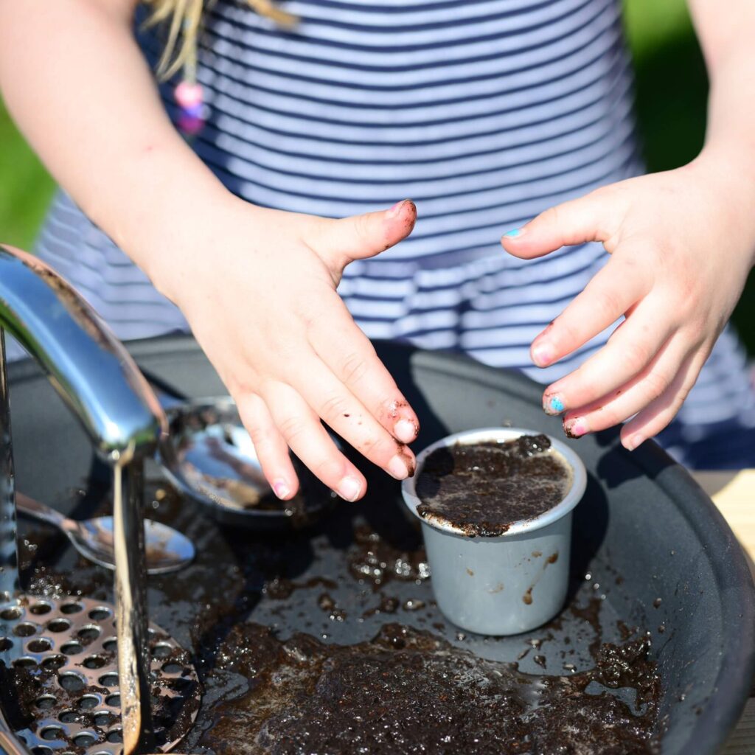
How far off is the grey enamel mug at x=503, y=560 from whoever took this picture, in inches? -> 21.1 in
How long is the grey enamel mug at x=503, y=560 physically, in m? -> 0.080 m
